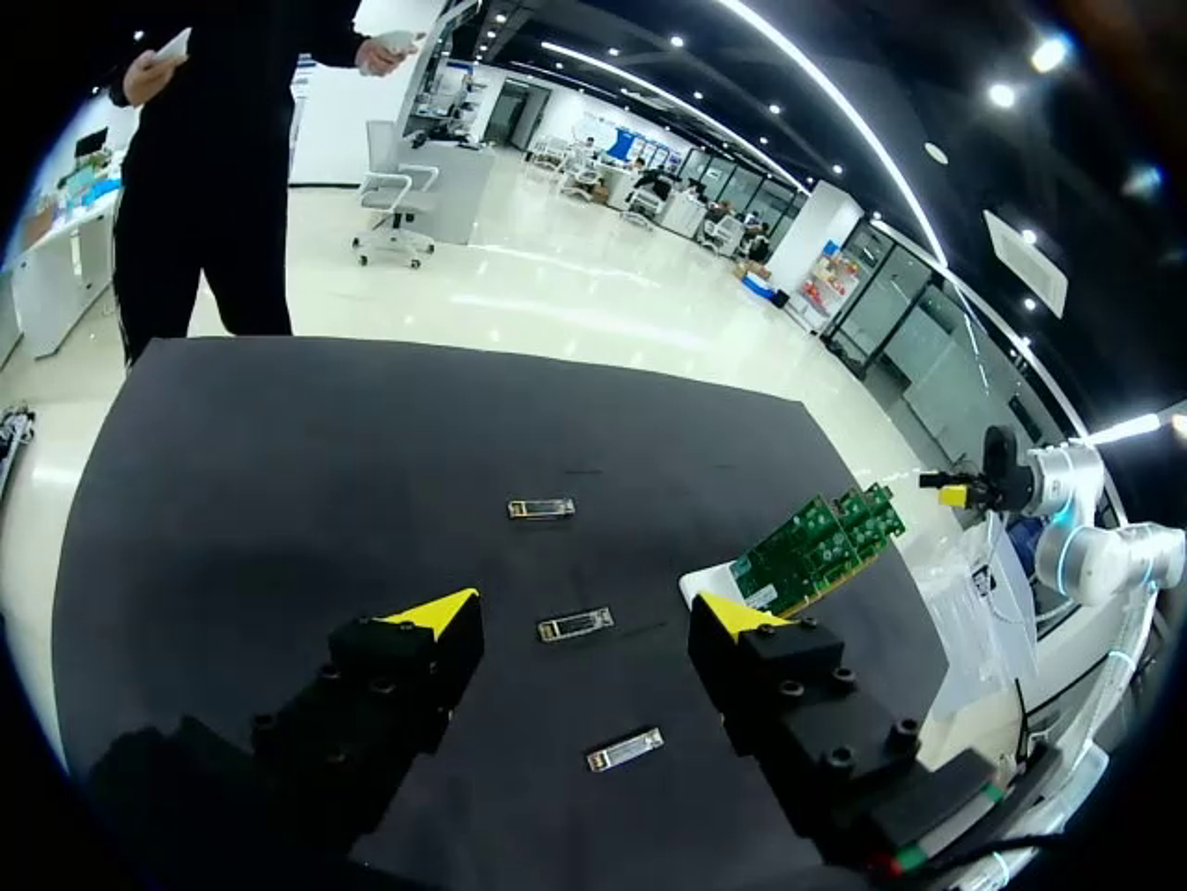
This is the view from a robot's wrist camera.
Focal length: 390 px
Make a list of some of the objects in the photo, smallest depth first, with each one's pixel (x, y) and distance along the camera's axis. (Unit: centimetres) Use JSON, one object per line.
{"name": "green circuit board", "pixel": [824, 544], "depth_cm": 25.5}
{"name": "white plastic holder", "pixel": [716, 580], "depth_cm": 35.7}
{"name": "white office chair", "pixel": [386, 190], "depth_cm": 173.0}
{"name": "white desk", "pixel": [460, 186], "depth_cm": 217.5}
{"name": "white office chair", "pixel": [548, 154], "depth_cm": 463.4}
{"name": "white office chair", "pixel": [581, 173], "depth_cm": 467.9}
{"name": "white desk", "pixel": [620, 182], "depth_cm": 470.3}
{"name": "white office chair", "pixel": [644, 205], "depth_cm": 492.9}
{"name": "white desk", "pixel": [683, 214], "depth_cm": 504.0}
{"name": "white office chair", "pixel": [724, 236], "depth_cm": 529.5}

